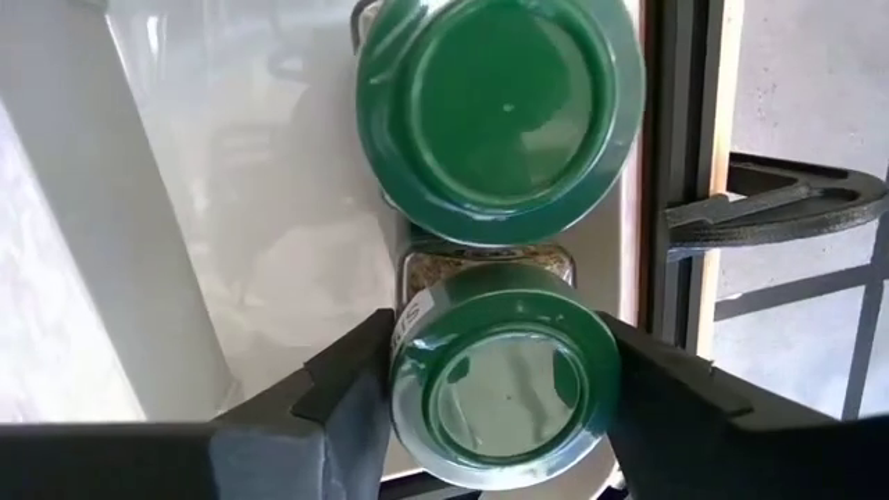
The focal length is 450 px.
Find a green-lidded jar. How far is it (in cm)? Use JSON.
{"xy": [503, 378], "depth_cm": 8.3}
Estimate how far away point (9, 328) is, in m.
0.16
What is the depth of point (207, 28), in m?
0.15
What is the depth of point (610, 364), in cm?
8.4
